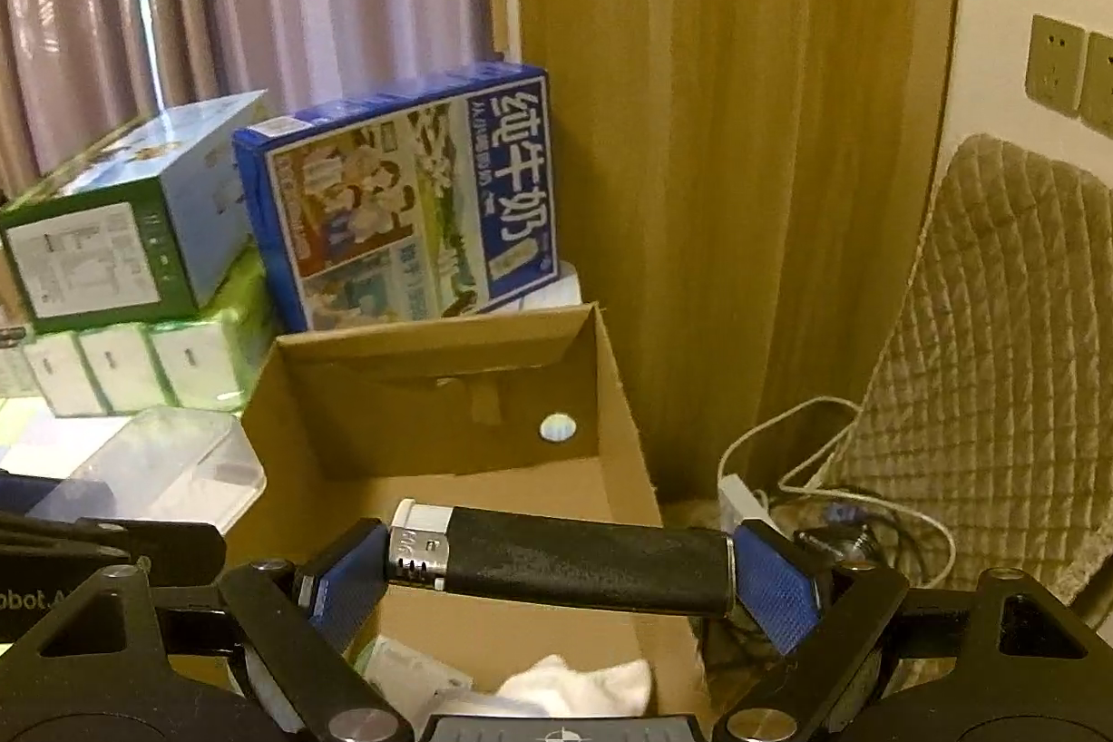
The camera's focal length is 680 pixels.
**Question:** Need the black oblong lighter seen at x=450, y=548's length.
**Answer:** Approximately 0.071 m

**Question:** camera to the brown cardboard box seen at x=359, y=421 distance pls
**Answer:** Approximately 0.454 m

